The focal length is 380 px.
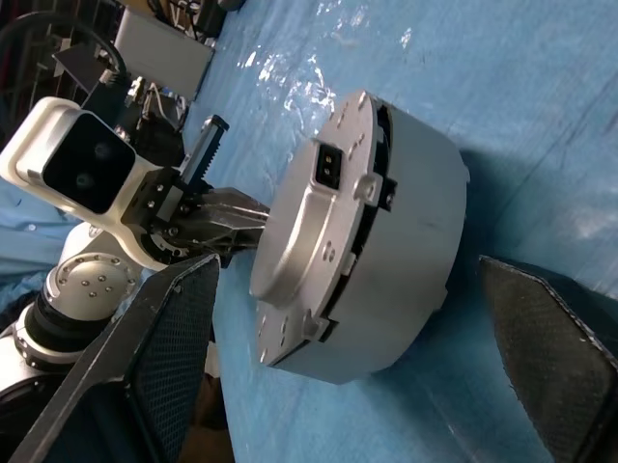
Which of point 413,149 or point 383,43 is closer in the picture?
point 413,149

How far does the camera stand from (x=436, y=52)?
0.508 ft

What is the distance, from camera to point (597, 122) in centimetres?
9.5

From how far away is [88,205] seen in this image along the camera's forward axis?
0.187 metres

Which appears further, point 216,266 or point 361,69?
point 361,69

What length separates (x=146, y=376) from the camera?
0.203 feet

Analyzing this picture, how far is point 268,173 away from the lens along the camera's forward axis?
0.928 feet

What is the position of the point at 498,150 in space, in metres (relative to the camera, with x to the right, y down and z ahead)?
(0.060, -0.026, 0.116)

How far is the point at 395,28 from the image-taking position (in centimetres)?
18.6

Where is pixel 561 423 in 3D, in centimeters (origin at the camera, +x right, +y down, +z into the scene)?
(4.5, 3.3, 6.6)

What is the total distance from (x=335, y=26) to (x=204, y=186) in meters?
0.140

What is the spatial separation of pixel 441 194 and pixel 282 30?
32.5 cm

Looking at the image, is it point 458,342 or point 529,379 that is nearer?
point 529,379

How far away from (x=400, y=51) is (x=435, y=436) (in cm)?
16.0

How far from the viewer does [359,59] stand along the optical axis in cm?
20.9

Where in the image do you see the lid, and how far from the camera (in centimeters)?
(309, 221), 9.8 centimeters

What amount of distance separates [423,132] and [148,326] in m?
0.080

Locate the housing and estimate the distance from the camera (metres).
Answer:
(406, 241), 0.089 metres

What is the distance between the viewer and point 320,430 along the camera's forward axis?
0.157 m
